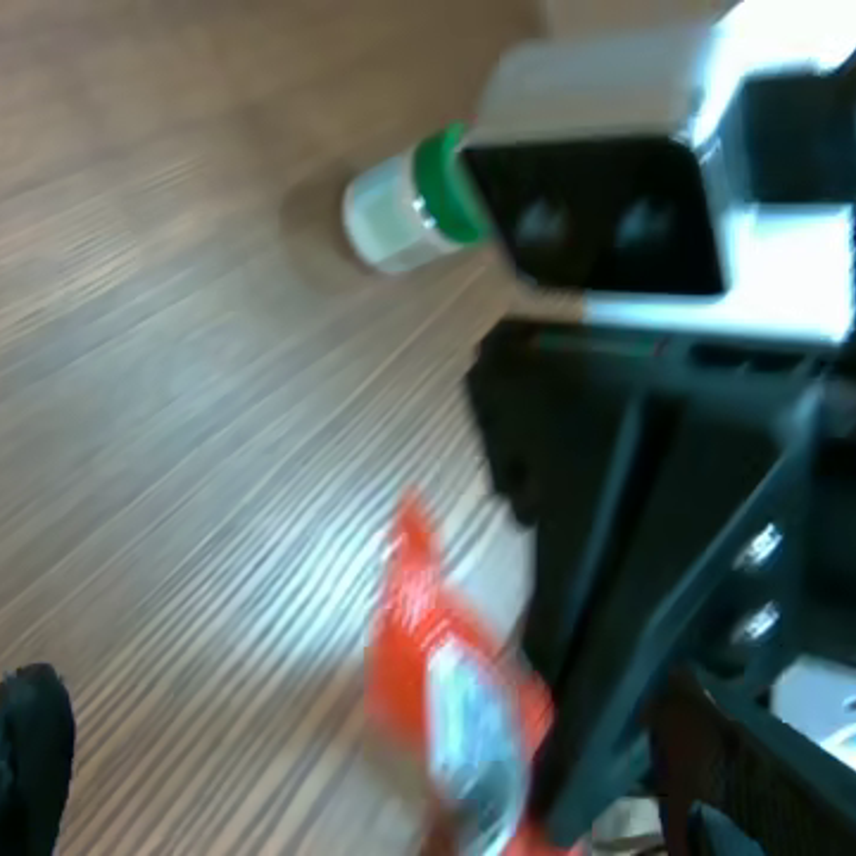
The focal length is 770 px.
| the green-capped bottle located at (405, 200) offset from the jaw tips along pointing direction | 0.38 m |
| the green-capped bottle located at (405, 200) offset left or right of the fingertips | right by 0.02 m |
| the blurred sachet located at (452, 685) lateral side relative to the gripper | right |
